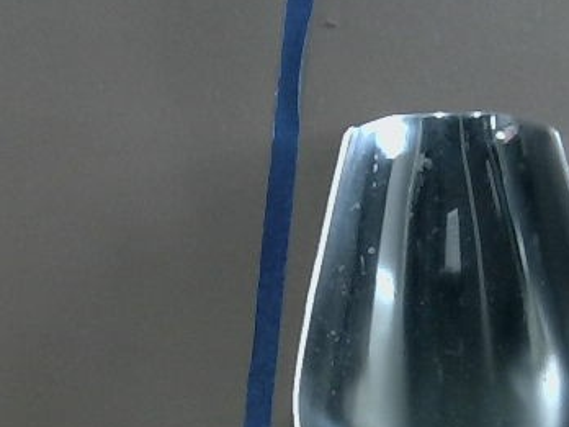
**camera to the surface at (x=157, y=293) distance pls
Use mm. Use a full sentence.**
The camera depth at the surface at (x=157, y=293) is 282 mm.

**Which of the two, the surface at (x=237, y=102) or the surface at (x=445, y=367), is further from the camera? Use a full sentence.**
Between the surface at (x=237, y=102) and the surface at (x=445, y=367), the one lying at greater depth is the surface at (x=237, y=102).

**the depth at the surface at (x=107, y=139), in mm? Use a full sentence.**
The z-distance from the camera to the surface at (x=107, y=139) is 291 mm.

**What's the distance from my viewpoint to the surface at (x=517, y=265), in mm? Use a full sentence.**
Along the camera's viewing axis, the surface at (x=517, y=265) is 248 mm out.

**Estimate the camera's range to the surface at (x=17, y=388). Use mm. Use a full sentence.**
The photo places the surface at (x=17, y=388) at a depth of 287 mm.

